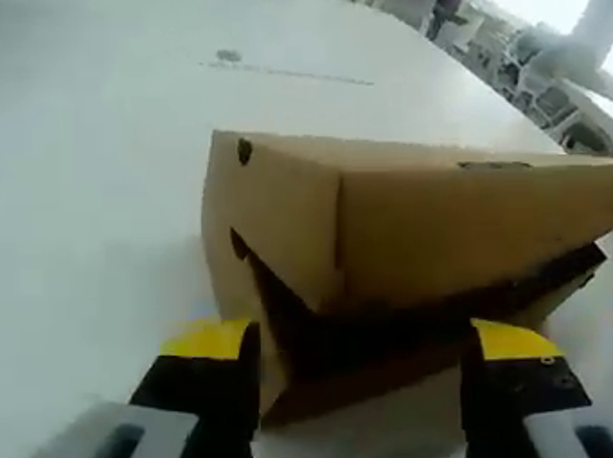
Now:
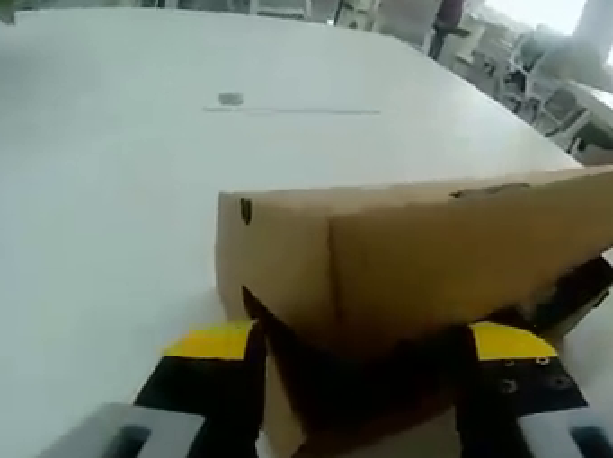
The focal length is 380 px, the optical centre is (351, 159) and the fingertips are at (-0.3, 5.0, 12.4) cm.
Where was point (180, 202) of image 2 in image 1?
[172, 149]
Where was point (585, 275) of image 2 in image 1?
[575, 257]
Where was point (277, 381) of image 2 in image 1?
[266, 329]
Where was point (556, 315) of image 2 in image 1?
[541, 287]
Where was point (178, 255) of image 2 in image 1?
[166, 201]
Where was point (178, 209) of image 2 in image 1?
[169, 155]
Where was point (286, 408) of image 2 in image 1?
[271, 352]
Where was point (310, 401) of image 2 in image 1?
[296, 344]
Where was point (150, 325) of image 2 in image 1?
[131, 269]
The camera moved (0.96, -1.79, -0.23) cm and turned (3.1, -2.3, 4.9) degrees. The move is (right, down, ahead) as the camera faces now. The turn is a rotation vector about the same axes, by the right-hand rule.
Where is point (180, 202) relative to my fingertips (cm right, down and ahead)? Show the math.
In image 1: (172, 149)
Lens distortion: too large to triangulate
Depth ≈ 33.0 cm
Right of the camera ≈ -16.0 cm
Down from the camera ≈ 4.0 cm
Offset = (right, down, depth) − fingertips = (-16.0, 4.0, 33.0) − (-0.3, 5.0, 12.4) = (-15.7, -1.0, 20.6) cm
Between the fingers? no
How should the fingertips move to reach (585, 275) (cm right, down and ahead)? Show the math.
In image 1: (575, 257)
Lens distortion: too large to triangulate
Depth ≈ 27.8 cm
Right of the camera ≈ 20.7 cm
Down from the camera ≈ 10.3 cm
Offset = (right, down, depth) − fingertips = (20.7, 10.3, 27.8) − (-0.3, 5.0, 12.4) = (21.0, 5.3, 15.4) cm
Between the fingers? no
